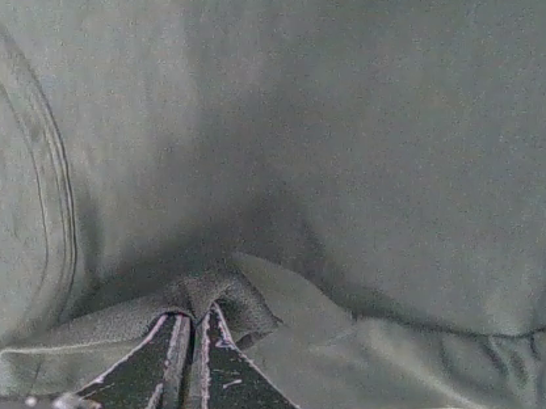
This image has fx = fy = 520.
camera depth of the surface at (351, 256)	0.270 meters
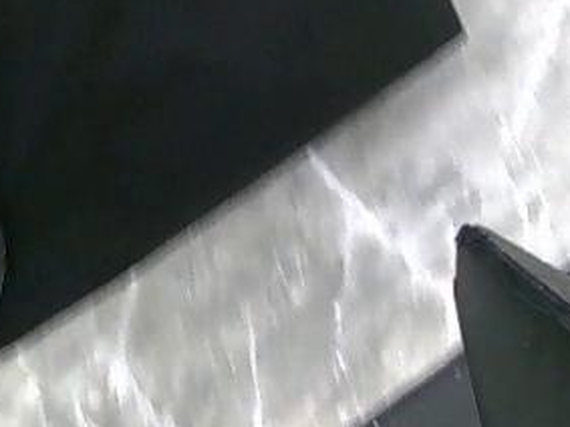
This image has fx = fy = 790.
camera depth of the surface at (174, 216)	0.159 meters
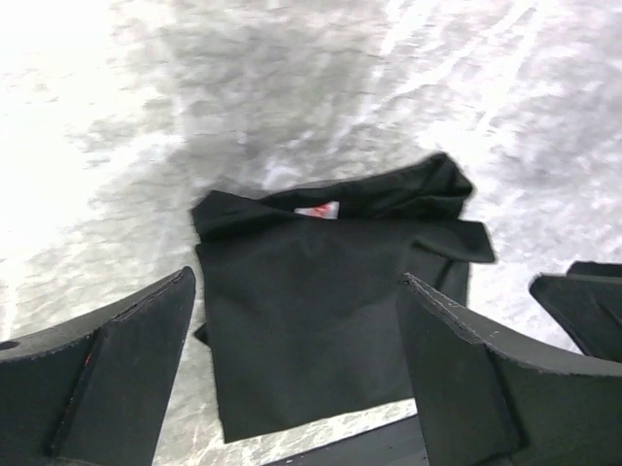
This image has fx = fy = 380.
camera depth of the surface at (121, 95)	0.190 meters
